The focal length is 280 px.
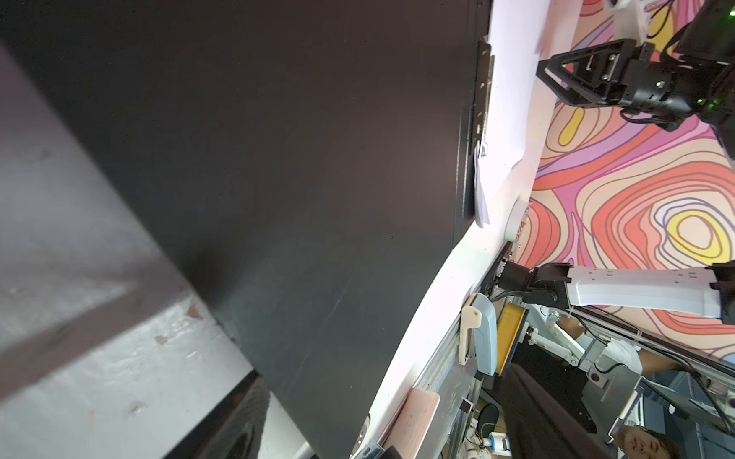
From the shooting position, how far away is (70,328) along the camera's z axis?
0.081 m

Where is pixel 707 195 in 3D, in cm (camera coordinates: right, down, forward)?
(74.5, -6.8, 57.7)

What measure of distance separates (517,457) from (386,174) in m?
0.122

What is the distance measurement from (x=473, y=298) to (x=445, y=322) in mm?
99

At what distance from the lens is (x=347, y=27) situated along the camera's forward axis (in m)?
0.105

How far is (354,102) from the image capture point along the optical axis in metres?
0.119

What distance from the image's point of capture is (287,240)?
0.116m

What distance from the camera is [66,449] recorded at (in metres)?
0.090

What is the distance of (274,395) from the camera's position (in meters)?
0.147

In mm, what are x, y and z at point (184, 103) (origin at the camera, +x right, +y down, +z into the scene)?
(-48, -31, 76)

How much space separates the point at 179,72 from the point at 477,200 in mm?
314

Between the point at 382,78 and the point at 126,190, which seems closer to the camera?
the point at 126,190

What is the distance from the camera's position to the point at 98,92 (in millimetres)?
66

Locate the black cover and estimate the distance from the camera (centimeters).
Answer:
(303, 153), 10.7 centimeters

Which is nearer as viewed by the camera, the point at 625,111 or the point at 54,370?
the point at 54,370

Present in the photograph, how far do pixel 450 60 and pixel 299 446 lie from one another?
0.254 meters

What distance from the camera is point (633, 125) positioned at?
24.02 inches

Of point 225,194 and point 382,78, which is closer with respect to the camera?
point 225,194
